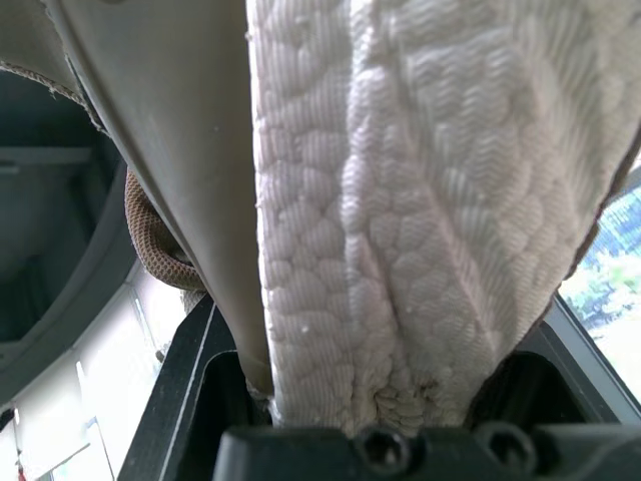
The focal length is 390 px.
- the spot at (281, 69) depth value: 0.064 m
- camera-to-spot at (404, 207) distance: 0.068 m
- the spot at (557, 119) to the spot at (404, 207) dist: 0.029 m
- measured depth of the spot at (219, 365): 0.063 m
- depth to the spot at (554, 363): 0.063 m
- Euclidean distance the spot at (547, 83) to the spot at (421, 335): 0.044 m
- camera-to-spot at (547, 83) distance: 0.061 m
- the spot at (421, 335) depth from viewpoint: 0.061 m
